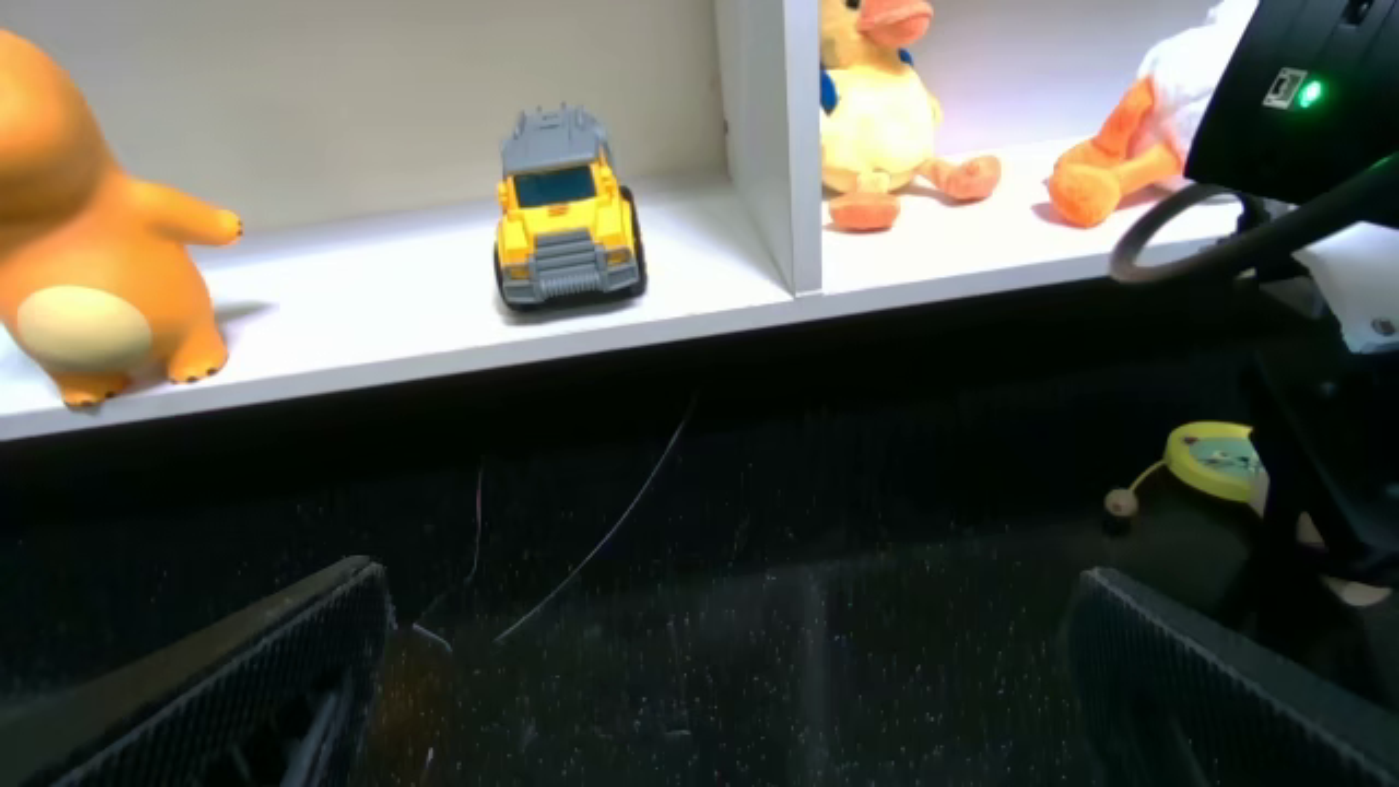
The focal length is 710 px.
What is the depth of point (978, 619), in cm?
26.9
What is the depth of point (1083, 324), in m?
0.437
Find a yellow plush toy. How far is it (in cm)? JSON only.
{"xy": [882, 112], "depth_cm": 34.8}
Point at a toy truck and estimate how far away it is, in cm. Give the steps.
Position in the image: (571, 252)
Endpoints: (550, 111), (574, 294)
Size in the image = sqrt((574 - 550)**2 + (294 - 111)**2) = 185 px
Actual size ~ 7.9 cm
Depth = focal length * actual size / size in the image = 710 * 7.9 / 185 = 30.3 cm
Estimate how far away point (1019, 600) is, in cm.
27.4
